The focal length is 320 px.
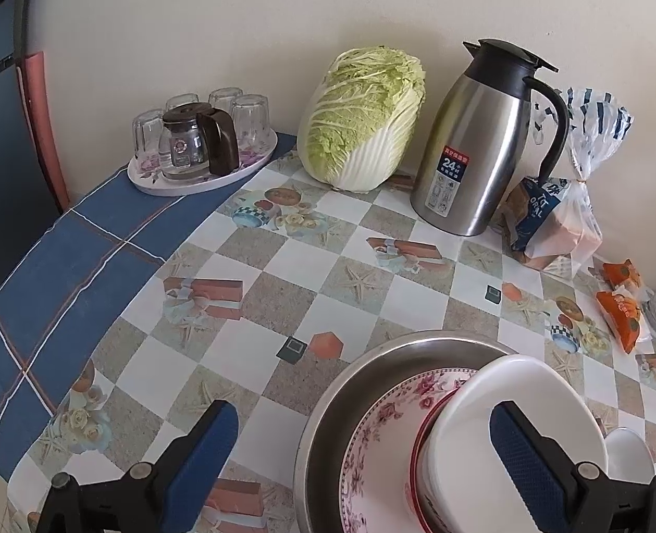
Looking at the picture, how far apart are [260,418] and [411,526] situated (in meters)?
0.146

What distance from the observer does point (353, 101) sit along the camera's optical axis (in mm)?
345

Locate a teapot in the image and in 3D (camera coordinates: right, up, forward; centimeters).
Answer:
[201,139], at (-19.1, 19.6, 43.1)

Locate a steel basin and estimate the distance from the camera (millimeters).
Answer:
(405, 363), 221 millimeters

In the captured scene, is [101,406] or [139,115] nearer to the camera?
[101,406]

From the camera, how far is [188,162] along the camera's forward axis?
0.434m

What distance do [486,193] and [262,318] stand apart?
0.318m

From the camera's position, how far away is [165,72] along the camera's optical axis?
579 millimetres

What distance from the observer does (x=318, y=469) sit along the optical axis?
162mm

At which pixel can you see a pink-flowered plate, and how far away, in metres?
[379,441], 0.192 metres

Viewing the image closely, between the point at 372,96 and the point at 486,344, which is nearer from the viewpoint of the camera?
the point at 486,344

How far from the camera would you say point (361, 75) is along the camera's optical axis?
33.0 cm

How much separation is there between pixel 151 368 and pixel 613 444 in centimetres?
45.7

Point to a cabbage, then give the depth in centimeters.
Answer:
(363, 118), 35.4 centimeters

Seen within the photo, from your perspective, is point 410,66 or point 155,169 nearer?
point 410,66

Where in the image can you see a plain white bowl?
(523,401)

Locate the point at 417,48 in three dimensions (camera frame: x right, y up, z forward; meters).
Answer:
(0.125, 0.350, 0.403)

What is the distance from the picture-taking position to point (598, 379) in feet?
0.895

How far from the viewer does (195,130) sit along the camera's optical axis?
41.4 centimetres

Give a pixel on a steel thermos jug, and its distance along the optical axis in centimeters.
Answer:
[488, 139], 33.4 centimeters

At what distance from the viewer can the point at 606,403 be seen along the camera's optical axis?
0.249m

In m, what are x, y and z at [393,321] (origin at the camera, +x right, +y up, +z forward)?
(0.066, -0.055, 0.313)

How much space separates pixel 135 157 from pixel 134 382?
1.443ft
